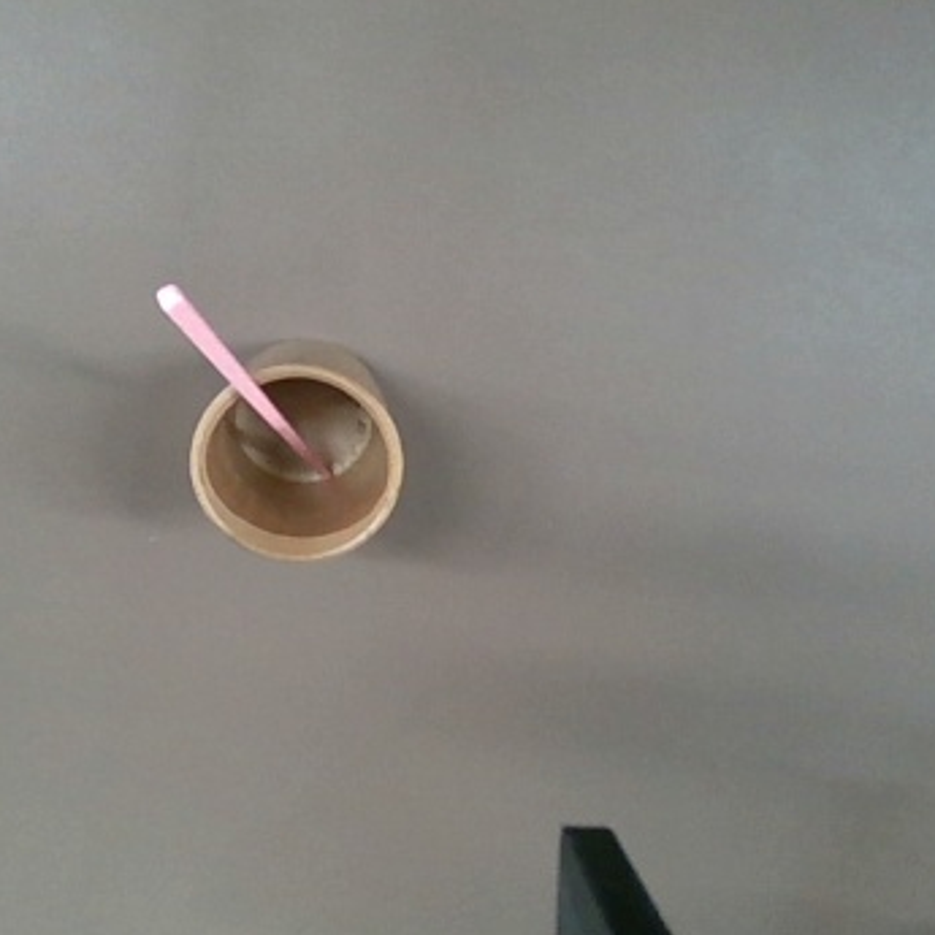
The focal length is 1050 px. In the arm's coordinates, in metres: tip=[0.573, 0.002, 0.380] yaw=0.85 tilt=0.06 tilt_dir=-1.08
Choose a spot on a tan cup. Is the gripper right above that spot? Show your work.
Tan cup: at (264, 497)
Spot straight below the gripper: (314, 465)
Offset right in the picture ≈ -0.023 m
Offset up in the picture ≈ -0.008 m
Picture right, in the arm's axes = (cos(yaw), sin(yaw)) = (cos(0.85), sin(0.85)) = (0.660, 0.751)
Picture up, in the arm's axes = (-sin(yaw), cos(yaw)) = (-0.751, 0.660)
Move = offset right · picture right + offset up · picture up = -0.023 · (0.660, 0.751) + (-0.008) · (-0.751, 0.660) = (-0.009, -0.023) m
New position = tip + move = (0.573, 0.002) + (-0.009, -0.023) = (0.564, -0.021) m
Length of the move = √((-0.009)² + (-0.023)²) = 0.025 m
Lined up (within 0.02 m)? 0.025 ≥ 0.02, so no
